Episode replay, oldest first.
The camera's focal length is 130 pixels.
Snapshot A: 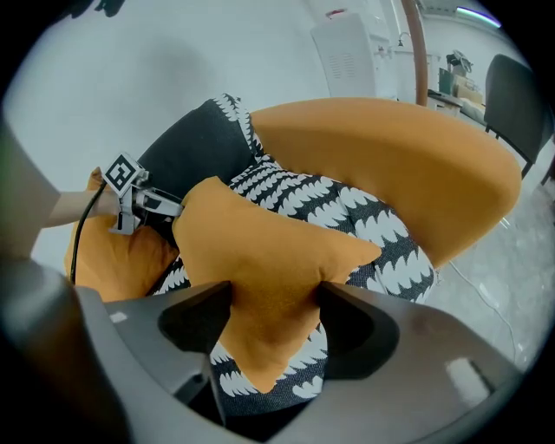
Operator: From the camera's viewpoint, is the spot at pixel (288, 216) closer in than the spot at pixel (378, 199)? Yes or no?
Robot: No
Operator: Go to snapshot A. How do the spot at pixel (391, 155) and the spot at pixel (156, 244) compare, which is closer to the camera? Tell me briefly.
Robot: Pretty sure it's the spot at pixel (391, 155).
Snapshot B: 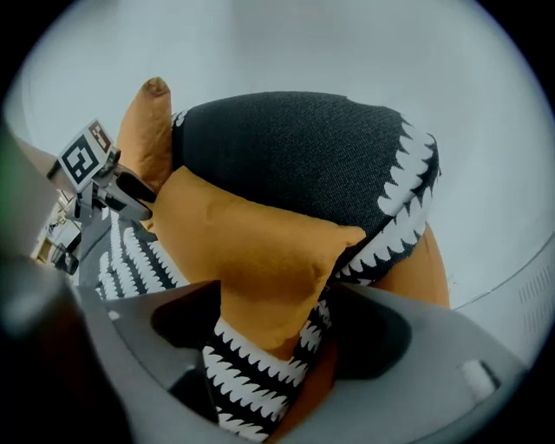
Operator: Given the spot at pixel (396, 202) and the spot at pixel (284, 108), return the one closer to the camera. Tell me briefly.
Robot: The spot at pixel (396, 202), by the look of it.
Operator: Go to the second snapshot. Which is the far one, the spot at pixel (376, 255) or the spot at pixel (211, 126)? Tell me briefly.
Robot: My answer is the spot at pixel (211, 126).
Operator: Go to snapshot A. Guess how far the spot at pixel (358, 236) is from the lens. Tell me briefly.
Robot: Roughly 17.3 cm from the viewpoint.
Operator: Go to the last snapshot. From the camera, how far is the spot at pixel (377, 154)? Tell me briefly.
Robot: It's roughly 11.0 cm from the lens.
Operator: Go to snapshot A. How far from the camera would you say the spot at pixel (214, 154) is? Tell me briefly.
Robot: Maybe 36.9 cm.
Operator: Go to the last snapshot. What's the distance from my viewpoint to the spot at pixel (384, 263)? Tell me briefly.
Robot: The depth is 12.2 cm.
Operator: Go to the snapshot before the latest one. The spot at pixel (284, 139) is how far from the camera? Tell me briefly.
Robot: Somewhere near 28.1 cm.
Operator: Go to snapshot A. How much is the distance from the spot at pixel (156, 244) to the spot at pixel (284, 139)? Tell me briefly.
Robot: About 44.0 cm, straight-line.
